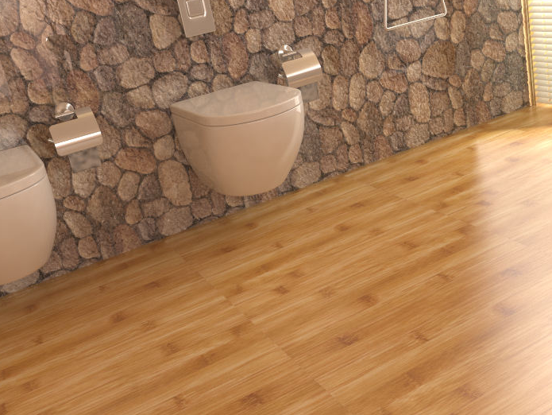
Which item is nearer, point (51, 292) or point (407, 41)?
point (51, 292)

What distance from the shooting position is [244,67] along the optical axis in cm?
276

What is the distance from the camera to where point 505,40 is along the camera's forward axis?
330 centimetres

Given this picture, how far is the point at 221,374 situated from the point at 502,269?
2.81 feet

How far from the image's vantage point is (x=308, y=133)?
2958 millimetres

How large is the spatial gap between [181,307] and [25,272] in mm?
490

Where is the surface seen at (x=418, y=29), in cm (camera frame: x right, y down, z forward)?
(63, -79, 307)

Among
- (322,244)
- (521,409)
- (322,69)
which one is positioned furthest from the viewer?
(322,69)

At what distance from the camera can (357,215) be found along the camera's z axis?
2.64 meters

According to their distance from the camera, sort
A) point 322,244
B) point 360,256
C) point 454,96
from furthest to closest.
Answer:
point 454,96, point 322,244, point 360,256

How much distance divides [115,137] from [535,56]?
2.10 meters

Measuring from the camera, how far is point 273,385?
1745mm

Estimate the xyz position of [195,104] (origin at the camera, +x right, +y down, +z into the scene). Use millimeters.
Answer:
(-289, -372, 2561)

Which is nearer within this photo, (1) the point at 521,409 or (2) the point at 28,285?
(1) the point at 521,409

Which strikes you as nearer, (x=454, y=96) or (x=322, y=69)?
(x=322, y=69)

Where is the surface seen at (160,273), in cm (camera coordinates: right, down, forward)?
(-40, 23, 251)

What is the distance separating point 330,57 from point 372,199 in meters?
0.63

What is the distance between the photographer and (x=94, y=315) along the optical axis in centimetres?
231

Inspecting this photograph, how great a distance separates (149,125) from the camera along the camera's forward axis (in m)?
2.66

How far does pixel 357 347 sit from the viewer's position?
1.82 m

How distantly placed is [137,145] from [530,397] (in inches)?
66.8

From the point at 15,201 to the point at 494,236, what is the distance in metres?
1.45

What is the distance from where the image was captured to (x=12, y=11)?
2367mm
